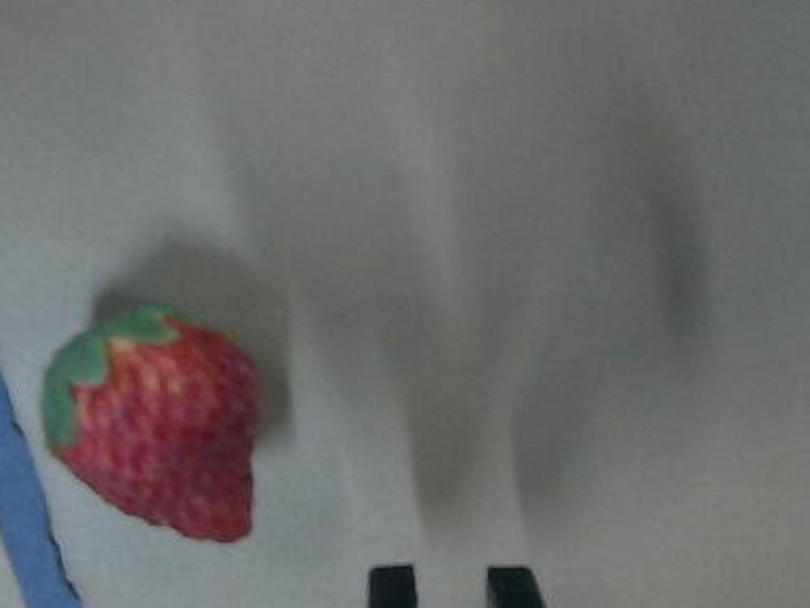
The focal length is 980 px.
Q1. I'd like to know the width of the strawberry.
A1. 3.1 cm

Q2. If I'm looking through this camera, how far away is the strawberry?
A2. 13.9 cm

